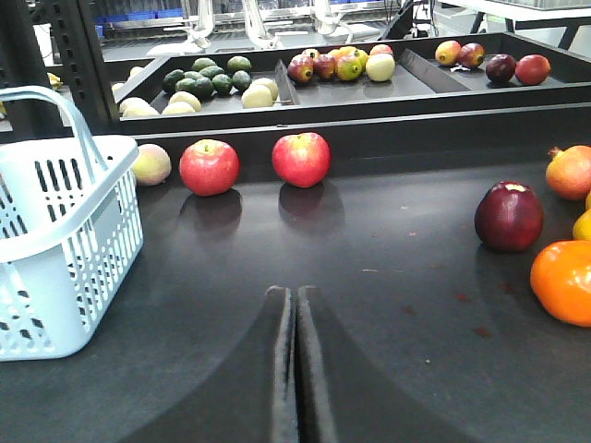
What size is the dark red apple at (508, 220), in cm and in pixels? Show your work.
True size ≈ 8.5 cm
Edges: (508, 181), (508, 251)
Size in the image = 251 − 181 = 70 px
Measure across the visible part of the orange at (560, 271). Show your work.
True size ≈ 8.0 cm
Edges: (560, 241), (560, 319)
Size in the image = 319 − 241 = 78 px
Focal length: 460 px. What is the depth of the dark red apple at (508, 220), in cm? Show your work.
Depth = focal length × true size / size in the image = 460 × 8.5 / 70 = 55.9 cm
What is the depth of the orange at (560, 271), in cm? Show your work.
Depth = focal length × true size / size in the image = 460 × 8.0 / 78 = 47.2 cm
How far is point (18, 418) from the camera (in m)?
0.41
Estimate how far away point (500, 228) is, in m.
0.55
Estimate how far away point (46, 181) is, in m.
0.63
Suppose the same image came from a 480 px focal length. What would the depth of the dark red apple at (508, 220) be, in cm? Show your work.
Depth = focal length × true size / size in the image = 480 × 8.5 / 70 = 58.3 cm
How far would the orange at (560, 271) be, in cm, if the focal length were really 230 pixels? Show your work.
Depth = focal length × true size / size in the image = 230 × 8.0 / 78 = 23.6 cm
